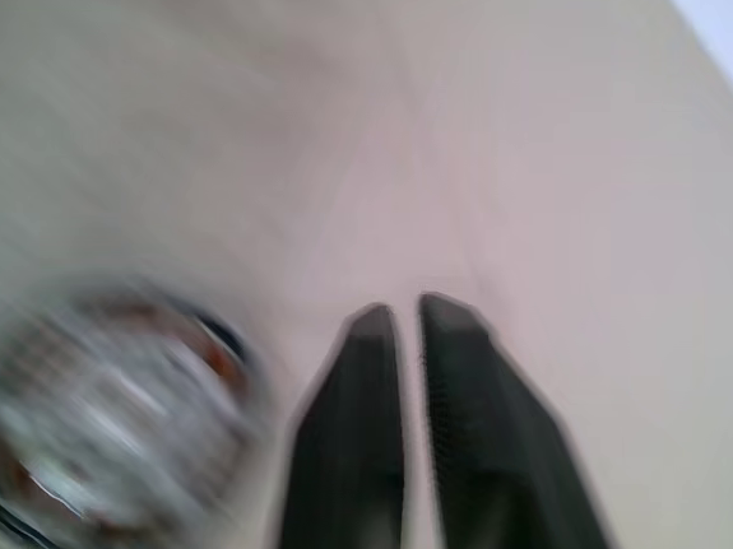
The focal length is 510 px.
Q: distance between the spot at <428, 403> and the spot at <468, 384>? In inches, please. approx. 0.3 inches
Looking at this photo, what's the depth of the spot at <468, 384>? In inches, please. approx. 2.8 inches
Can you estimate how far the spot at <370, 313> is from the spot at <430, 344>? In inches, please. approx. 0.6 inches
From where this photo was taken, how far away is the spot at <430, 344>? In inches, please. approx. 3.1 inches
i need the depth for the spot at <428, 403>
In inches, please. approx. 3.0 inches
I need to know: is the spot at <370, 313> over 2 inches from the camera? Yes or no? yes
